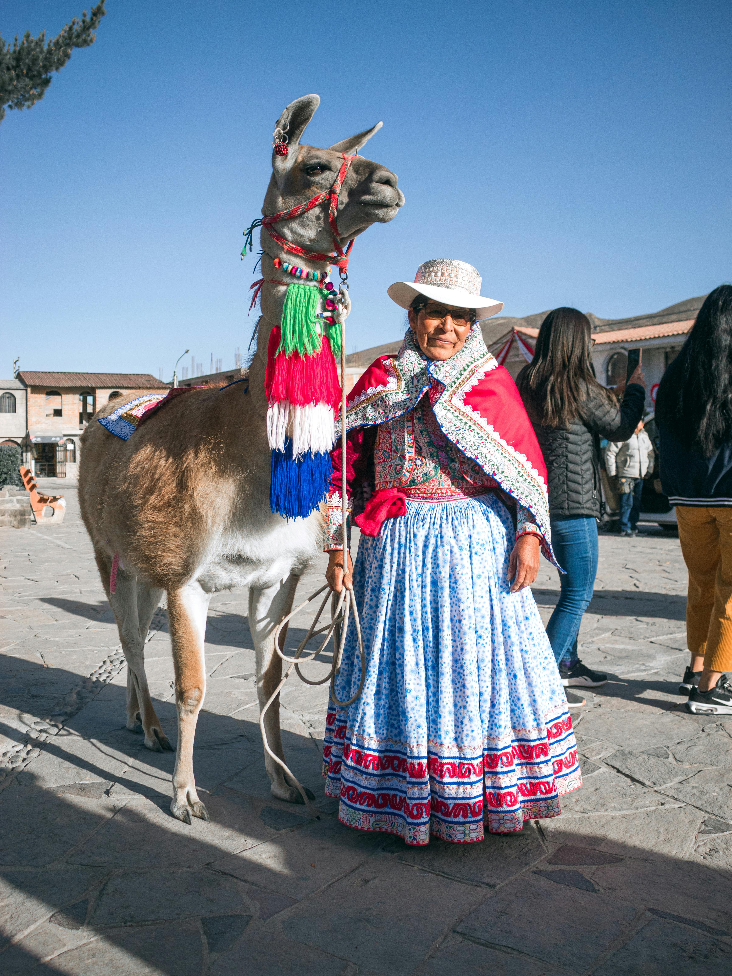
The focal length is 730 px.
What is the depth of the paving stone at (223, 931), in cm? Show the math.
Edge pixels: (200, 920), (250, 920)
True size ≈ 13.1 cm
Size in pixels = 250 - 200 = 50 px
Depth = focal length · true size / size in pixels = 730 · 13.1 / 50 = 191.3 cm
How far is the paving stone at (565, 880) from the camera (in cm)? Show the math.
Edge pixels: (532, 871), (595, 888)
True size ≈ 19.8 cm
Size in pixels = √((595 - 532)² + (888 - 871)²) = 65 px
Depth = focal length · true size / size in pixels = 730 · 19.8 / 65 = 222.4 cm
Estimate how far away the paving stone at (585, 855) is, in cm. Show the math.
Edge pixels: (552, 855), (623, 859)
True size ≈ 22.8 cm
Size in pixels = √((623 - 552)² + (859 - 855)²) = 71 px
Depth = focal length · true size / size in pixels = 730 · 22.8 / 71 = 234.4 cm
